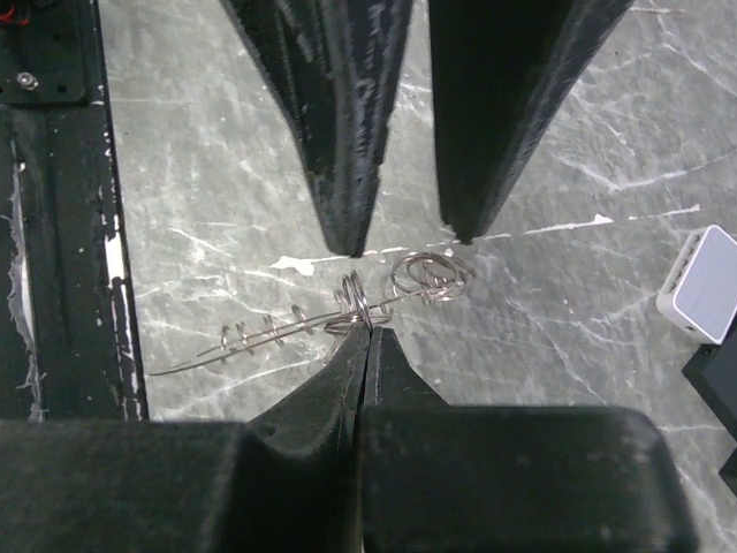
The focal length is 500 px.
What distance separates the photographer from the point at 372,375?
0.101 m

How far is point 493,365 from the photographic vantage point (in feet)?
1.421

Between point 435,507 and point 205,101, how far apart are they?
0.429 metres

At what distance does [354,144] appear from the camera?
0.085m

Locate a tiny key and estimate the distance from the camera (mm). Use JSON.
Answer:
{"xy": [351, 309], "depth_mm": 410}

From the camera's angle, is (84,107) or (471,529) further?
(84,107)

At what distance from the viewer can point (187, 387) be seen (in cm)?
37.9

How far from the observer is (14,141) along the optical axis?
370mm

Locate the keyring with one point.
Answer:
(276, 336)

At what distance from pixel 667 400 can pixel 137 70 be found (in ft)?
1.814

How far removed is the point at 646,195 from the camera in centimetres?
49.0

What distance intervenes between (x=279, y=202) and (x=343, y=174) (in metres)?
0.329

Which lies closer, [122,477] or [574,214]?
[122,477]

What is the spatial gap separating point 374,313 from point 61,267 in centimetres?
23.4

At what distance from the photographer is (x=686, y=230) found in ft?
1.628

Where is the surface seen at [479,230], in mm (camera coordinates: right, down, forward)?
(26, -11, 115)

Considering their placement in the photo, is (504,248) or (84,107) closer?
(84,107)

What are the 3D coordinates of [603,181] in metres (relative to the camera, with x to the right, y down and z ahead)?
(0.233, -0.094, 0.480)

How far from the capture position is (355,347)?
4.83 inches
